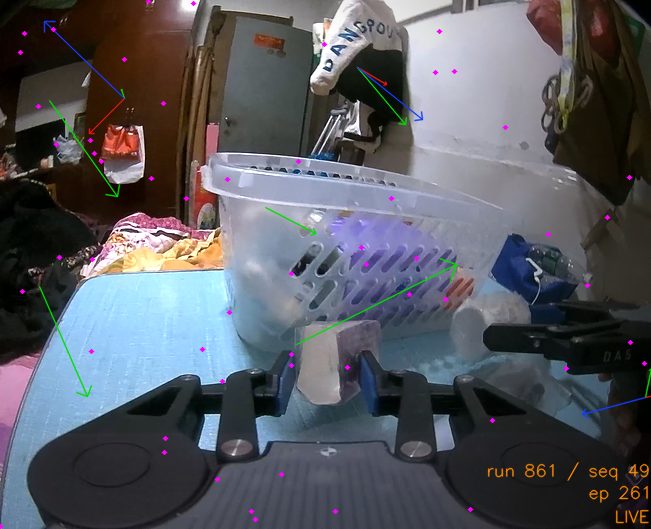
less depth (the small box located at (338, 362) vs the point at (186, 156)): the small box located at (338, 362)
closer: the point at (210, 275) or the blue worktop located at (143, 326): the blue worktop located at (143, 326)
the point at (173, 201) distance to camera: 200.8 cm
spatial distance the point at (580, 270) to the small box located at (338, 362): 78.4 cm
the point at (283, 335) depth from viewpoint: 21.1 cm
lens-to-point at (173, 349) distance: 19.9 cm
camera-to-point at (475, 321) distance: 19.3 cm
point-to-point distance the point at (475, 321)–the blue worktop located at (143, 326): 25.3 cm
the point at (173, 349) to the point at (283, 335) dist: 8.3 cm
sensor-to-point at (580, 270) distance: 57.9 cm
